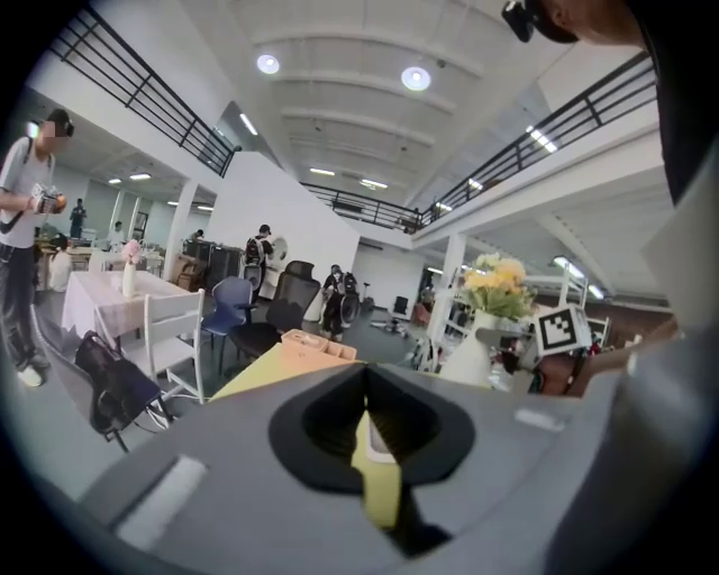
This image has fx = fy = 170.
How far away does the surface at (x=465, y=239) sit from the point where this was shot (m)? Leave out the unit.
2.92
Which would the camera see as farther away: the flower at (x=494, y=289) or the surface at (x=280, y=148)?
surface at (x=280, y=148)
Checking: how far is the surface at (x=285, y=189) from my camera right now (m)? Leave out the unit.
3.35
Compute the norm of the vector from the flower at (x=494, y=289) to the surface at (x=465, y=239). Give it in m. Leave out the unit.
3.25
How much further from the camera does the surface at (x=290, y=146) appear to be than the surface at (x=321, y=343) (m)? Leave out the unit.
4.43
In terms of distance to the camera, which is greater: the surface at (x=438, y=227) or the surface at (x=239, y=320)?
surface at (x=438, y=227)
